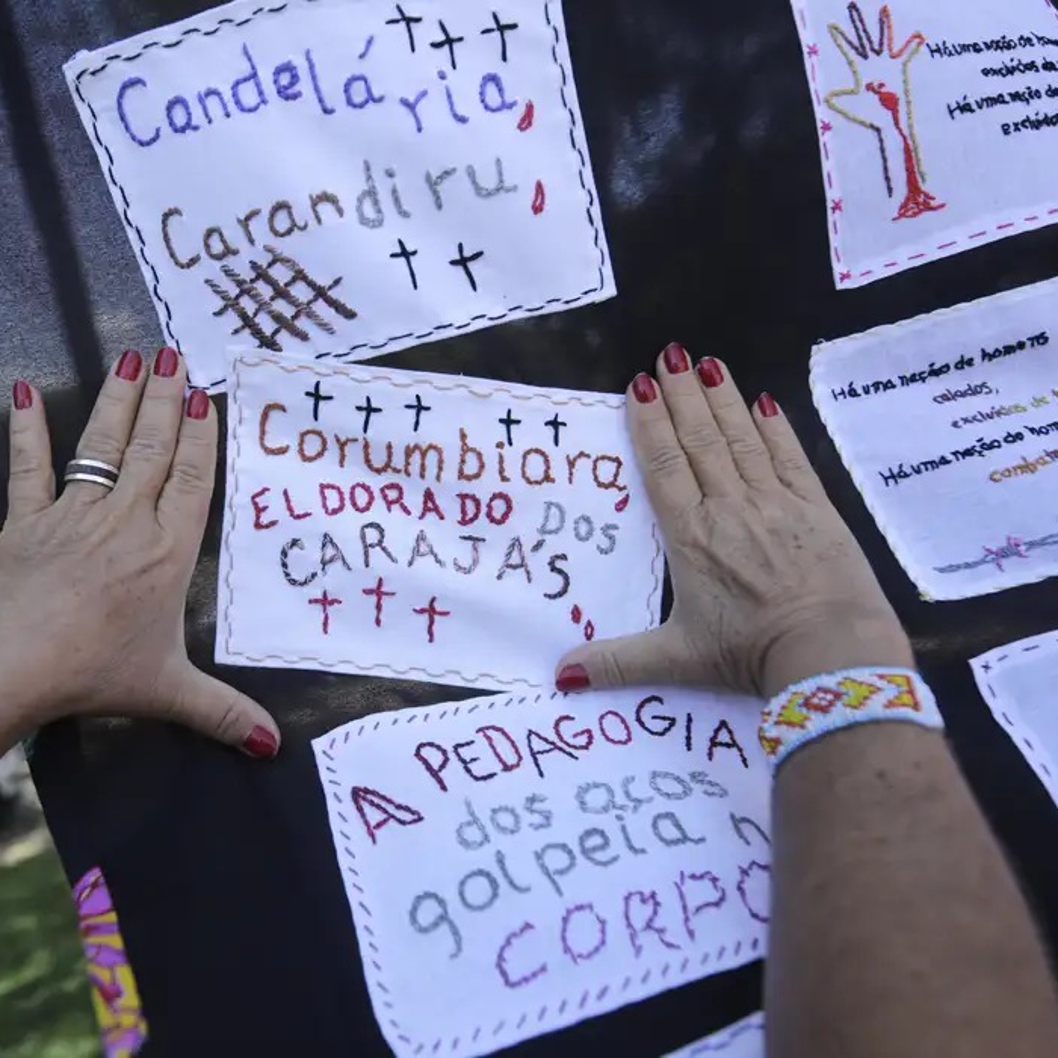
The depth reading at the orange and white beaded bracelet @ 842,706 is four hundred thirty-nine millimetres.
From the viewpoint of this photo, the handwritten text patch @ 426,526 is five hundred ten millimetres away.
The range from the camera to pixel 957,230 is five hundred fifty-three millimetres.
